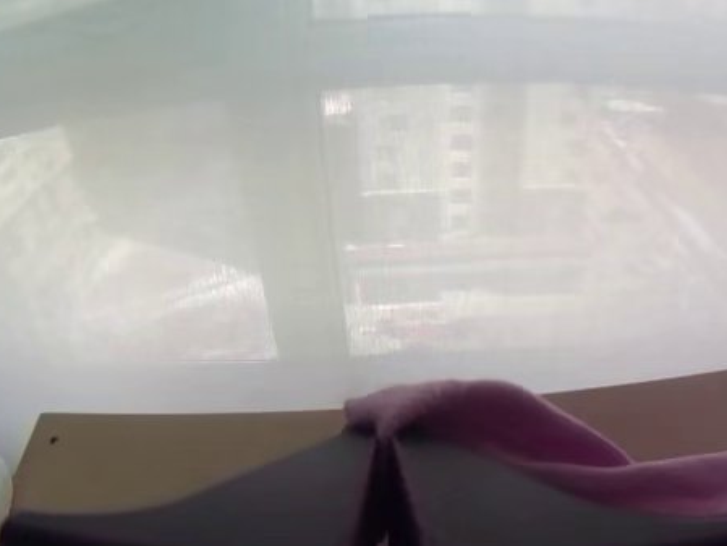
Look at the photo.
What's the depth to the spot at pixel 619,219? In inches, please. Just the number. 21.1
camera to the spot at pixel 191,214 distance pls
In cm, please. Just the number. 52.5
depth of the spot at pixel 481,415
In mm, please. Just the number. 121
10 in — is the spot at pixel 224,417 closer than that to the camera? no
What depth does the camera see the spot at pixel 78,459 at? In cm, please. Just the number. 33.4
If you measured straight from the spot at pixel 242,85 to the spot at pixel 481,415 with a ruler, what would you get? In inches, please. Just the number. 16.2
